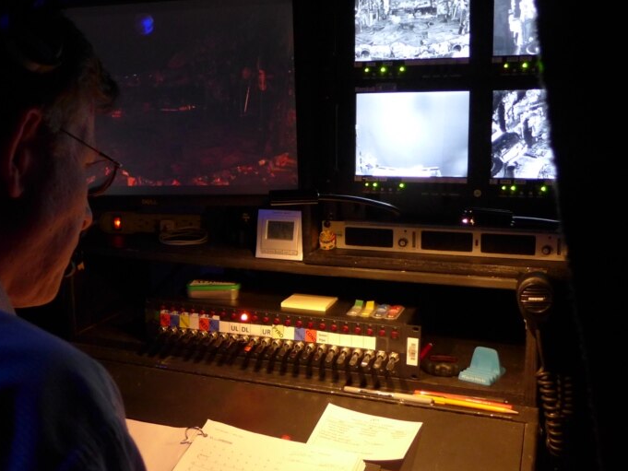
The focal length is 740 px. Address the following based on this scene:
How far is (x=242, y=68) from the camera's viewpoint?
153 cm

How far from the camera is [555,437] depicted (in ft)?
4.54

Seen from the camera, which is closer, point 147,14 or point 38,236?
point 38,236

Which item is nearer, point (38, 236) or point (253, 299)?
point (38, 236)

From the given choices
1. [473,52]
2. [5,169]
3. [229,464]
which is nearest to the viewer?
[5,169]

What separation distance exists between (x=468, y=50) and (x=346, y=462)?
78 centimetres

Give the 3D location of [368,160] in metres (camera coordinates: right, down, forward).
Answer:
(0.11, -0.15, 1.51)

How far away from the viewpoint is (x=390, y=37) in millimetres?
1459

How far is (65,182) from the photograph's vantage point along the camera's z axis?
2.99 ft

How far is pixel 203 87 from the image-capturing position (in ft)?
5.15

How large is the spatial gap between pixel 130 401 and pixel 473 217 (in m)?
0.75

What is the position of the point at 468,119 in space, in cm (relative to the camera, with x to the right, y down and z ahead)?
(29, -22, 145)

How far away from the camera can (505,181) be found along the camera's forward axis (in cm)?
145

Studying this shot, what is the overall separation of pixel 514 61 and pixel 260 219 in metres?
0.58

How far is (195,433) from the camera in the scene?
4.30 feet

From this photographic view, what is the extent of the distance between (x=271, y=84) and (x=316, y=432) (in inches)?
27.3

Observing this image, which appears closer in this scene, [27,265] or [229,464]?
[27,265]

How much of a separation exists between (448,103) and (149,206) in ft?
2.24

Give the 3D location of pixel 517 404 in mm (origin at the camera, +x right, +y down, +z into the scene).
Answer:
(365, 304, 1393)

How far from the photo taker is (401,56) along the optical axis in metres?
1.46

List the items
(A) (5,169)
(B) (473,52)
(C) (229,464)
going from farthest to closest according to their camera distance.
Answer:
(B) (473,52)
(C) (229,464)
(A) (5,169)

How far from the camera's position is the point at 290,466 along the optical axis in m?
1.19

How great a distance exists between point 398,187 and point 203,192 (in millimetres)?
415
